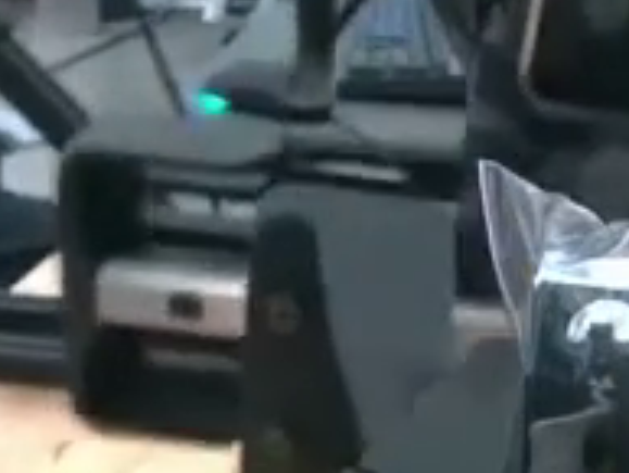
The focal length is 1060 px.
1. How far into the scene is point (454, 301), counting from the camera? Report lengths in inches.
about 6.2 in
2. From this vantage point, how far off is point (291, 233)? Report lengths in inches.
about 6.1 in
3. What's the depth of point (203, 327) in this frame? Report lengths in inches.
about 7.3 in
